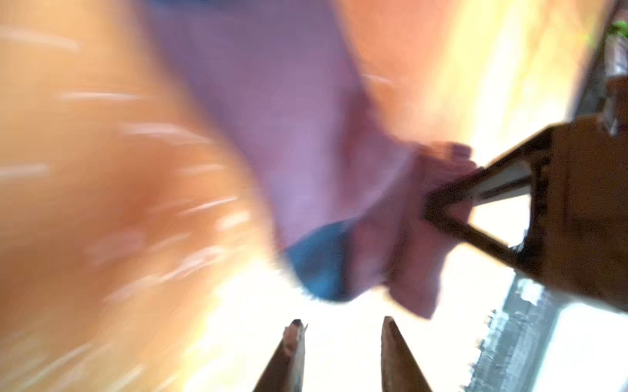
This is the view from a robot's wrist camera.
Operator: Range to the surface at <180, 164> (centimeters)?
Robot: Around 13.0 centimeters
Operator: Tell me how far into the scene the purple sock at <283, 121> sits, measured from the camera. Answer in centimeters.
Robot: Around 14.1 centimeters
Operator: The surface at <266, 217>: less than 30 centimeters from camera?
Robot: Yes
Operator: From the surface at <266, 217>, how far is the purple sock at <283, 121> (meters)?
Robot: Around 0.050 meters
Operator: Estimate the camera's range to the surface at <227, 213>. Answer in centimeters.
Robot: Around 14.1 centimeters
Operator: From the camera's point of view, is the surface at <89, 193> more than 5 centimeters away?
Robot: Yes
